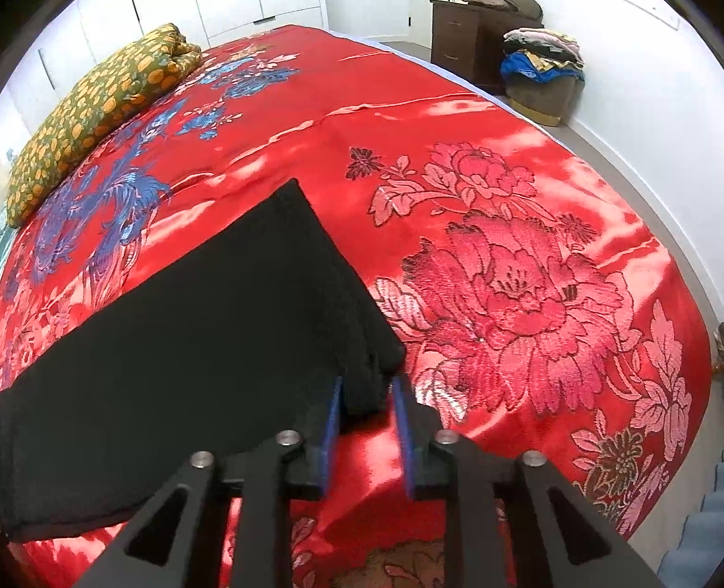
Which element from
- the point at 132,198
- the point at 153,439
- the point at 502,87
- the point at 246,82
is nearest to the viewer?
the point at 153,439

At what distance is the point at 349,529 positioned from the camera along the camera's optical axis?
92 mm

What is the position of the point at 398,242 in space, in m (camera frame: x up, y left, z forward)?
(0.030, -0.021, 0.163)

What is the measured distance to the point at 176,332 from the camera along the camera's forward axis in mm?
141

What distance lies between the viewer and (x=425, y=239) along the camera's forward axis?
0.161 meters

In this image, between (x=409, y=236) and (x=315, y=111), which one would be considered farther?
(x=315, y=111)

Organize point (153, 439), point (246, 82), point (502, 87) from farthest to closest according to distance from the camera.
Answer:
point (502, 87)
point (246, 82)
point (153, 439)

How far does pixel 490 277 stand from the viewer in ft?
0.470

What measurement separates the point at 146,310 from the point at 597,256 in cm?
30.2

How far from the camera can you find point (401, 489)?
9.9cm

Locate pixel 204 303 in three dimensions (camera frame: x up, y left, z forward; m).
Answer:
(-0.004, 0.091, 0.147)

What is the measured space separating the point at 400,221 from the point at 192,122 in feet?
1.260

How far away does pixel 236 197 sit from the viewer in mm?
209

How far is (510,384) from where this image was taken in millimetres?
112

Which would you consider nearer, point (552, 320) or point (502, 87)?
point (552, 320)

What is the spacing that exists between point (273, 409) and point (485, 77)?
1720mm

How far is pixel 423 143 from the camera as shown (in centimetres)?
21.5

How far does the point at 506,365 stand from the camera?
117mm

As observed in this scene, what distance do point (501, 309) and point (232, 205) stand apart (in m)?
0.204

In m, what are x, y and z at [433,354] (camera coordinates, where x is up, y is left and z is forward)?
(-0.028, -0.033, 0.128)

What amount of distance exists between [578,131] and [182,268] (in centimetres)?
180.3

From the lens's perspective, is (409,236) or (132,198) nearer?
(409,236)

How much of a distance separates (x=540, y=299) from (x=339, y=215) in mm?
132
